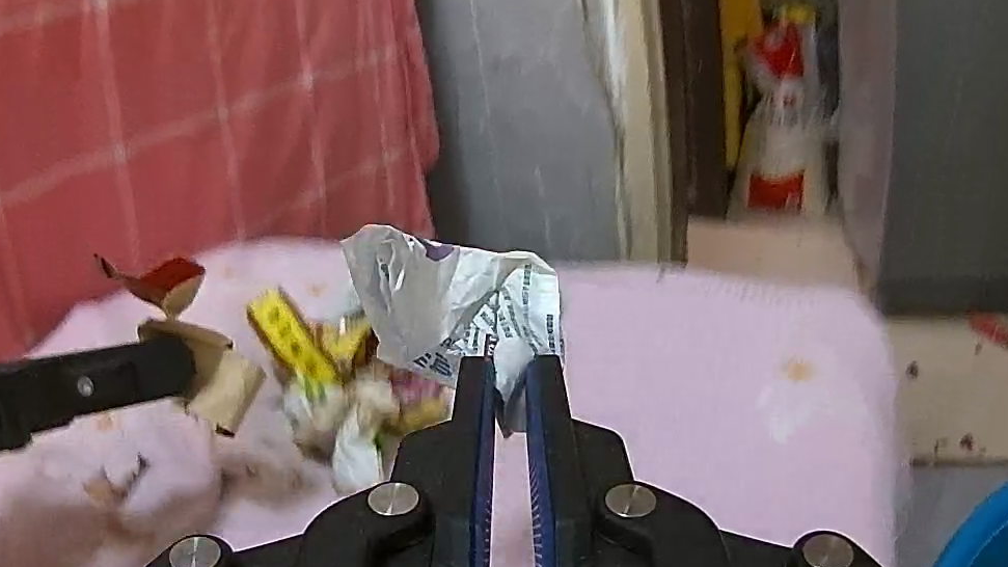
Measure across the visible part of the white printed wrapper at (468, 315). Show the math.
True size ≈ 4.5 cm
Edges: (358, 295), (562, 333)
Apparent size = sqrt((562 - 358)^2 + (333 - 295)^2) = 208 px
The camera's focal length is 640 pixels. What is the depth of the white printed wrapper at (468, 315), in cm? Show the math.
Distance from the camera = focal length * true size / apparent size = 640 * 4.5 / 208 = 13.8 cm
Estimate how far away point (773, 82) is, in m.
1.441
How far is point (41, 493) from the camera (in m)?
0.203
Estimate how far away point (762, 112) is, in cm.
148.9
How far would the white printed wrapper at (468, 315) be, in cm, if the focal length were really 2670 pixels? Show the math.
Distance from the camera = focal length * true size / apparent size = 2670 * 4.5 / 208 = 57.8 cm
